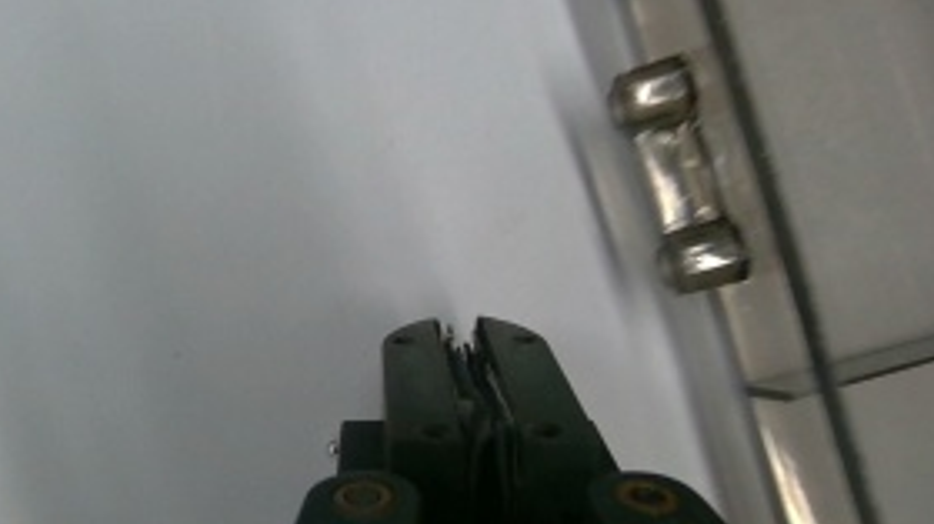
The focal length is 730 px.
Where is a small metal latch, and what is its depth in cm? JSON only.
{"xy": [705, 262], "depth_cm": 10.5}
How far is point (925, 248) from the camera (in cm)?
12.1
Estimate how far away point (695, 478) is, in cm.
12.3
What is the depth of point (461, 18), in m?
0.13
